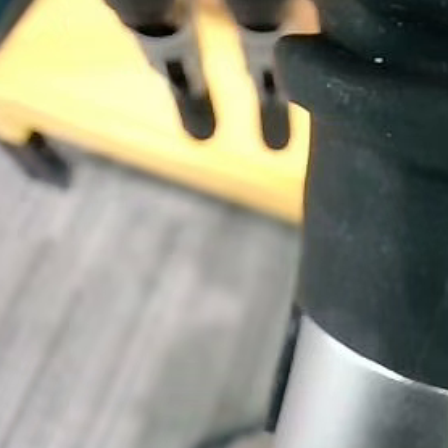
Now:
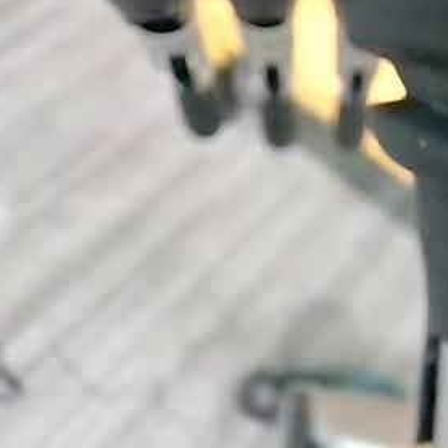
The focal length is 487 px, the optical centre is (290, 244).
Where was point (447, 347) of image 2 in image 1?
on the gripper
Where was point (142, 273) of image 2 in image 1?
[31, 404]
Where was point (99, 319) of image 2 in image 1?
out of view
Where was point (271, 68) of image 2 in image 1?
on the gripper
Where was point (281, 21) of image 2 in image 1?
on the gripper
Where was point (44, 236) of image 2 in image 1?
out of view
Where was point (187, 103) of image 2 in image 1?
on the gripper
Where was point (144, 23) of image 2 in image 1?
on the gripper
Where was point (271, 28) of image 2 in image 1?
on the gripper
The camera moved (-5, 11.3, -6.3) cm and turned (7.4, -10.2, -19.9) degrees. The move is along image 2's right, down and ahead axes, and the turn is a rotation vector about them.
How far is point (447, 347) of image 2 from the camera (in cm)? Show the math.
In image 1: it moves with the camera, so can't triangulate
Estimated depth ≈ 11.6 cm
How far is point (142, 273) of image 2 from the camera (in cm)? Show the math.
In image 1: (31, 404)
Lens distortion: small
With the camera's turn undone = (31, 404) rotated by (-7.4, 10.2, 19.9) degrees = (78, 378)
Parallax in y = 378 - 273 = 105 px
Pixels from centre = 378 - 244 = 134 px
Depth = (focal length * move down - pixels from centre * move ahead) / parallax = (487 * 11.3 - 134 * (-6.3)) / 105 = (5503.1 - (-844.2)) / 105 = 6347.3 / 105 = 60.5 cm
